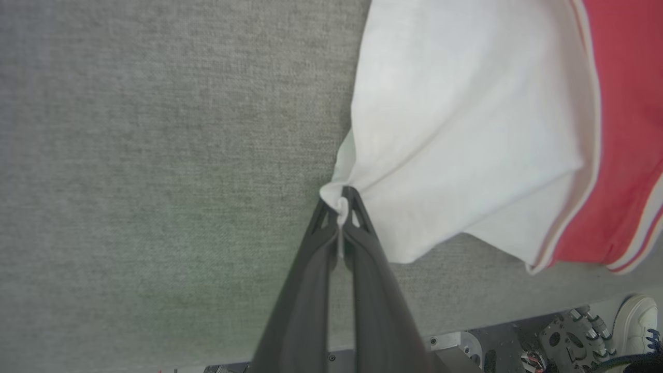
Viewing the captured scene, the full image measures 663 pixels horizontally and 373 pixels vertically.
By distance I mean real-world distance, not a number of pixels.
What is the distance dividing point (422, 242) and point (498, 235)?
45 millimetres

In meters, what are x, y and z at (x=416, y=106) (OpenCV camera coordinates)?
(0.034, -0.028, 0.102)

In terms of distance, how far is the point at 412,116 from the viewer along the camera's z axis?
0.334 ft

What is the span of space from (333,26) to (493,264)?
5.36 inches

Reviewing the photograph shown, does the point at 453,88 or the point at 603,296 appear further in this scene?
the point at 603,296

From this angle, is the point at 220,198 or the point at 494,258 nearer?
the point at 220,198

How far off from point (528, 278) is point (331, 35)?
0.161 meters

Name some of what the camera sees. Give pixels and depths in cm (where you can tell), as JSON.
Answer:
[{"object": "white shoe", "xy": [637, 320]}, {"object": "white cloth", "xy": [465, 129], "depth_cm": 10.8}]

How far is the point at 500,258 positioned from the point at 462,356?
0.311 m

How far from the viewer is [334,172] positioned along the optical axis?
10.1 centimetres

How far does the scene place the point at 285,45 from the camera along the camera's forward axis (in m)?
0.089

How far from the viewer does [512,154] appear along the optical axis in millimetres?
113

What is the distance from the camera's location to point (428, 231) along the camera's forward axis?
0.368 feet

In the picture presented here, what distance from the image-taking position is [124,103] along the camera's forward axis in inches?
3.25

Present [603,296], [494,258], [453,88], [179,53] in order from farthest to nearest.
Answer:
[603,296], [494,258], [453,88], [179,53]

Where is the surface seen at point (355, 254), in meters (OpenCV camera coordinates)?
(0.007, 0.023, 0.075)

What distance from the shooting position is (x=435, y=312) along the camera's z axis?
130 mm

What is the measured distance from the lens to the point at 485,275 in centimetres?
13.0
